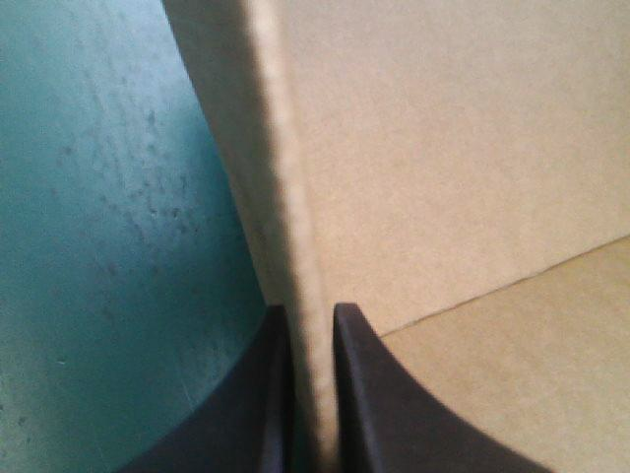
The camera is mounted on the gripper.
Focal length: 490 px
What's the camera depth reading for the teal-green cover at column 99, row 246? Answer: 9 inches.
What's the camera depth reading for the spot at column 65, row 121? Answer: 9 inches.
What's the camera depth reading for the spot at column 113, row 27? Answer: 9 inches.
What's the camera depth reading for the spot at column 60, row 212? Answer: 9 inches.
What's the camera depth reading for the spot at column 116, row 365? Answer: 9 inches.
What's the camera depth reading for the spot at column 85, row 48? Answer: 9 inches.
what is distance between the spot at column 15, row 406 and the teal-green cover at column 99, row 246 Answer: 3 inches.
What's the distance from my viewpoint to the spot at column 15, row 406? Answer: 8 inches.
